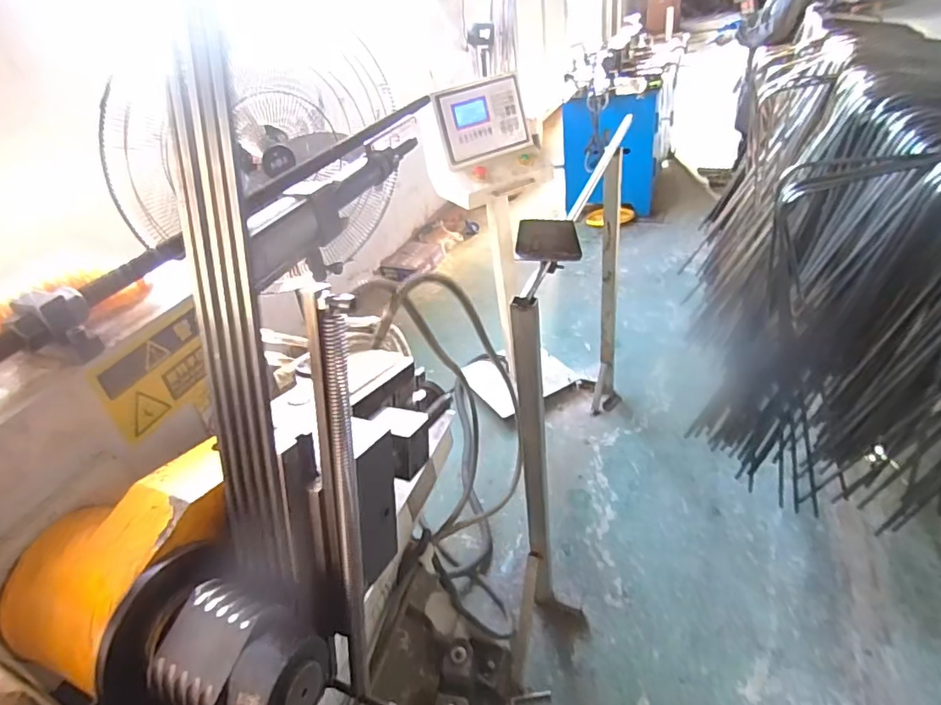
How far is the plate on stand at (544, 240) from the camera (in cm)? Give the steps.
Endpoints: (514, 248), (581, 249)
Real size ≈ 14.0 cm
Size in the image = sqrt((581 - 514)^2 + (249 - 248)^2) = 67 px
Focal length ≈ 540 px
Depth = focal length * real size / size in the image = 540 * 14.0 / 67 = 112.8 cm
